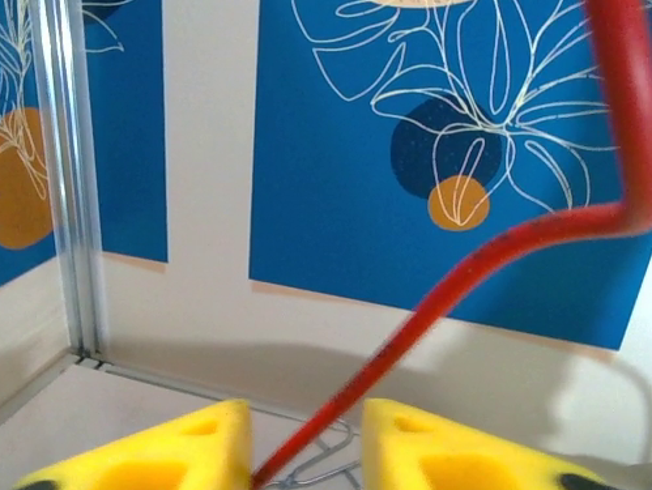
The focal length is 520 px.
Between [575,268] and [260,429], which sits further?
[260,429]

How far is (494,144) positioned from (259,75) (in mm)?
252

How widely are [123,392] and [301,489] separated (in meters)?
0.25

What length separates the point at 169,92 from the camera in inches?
22.39

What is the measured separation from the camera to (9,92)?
52.3 centimetres

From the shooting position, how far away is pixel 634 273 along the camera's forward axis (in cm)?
52.7

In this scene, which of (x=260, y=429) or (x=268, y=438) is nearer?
(x=268, y=438)

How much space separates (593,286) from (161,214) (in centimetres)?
49.3

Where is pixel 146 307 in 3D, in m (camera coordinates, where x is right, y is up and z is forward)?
(-0.241, -0.084, 0.681)

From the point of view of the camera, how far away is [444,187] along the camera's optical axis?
53.9 centimetres

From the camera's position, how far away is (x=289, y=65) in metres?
0.53

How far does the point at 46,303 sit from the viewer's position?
0.64 meters

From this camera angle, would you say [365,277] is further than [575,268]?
Yes

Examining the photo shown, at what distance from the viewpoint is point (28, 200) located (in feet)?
1.89

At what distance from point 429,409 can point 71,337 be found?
1.595ft

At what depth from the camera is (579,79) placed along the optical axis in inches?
18.85

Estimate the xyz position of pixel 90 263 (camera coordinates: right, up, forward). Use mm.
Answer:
(-311, -24, 664)

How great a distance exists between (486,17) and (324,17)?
0.15 metres

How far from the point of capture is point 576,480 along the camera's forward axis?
2.58 inches

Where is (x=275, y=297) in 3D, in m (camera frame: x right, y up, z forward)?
(-0.063, -0.064, 0.631)

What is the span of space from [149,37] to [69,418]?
0.43m
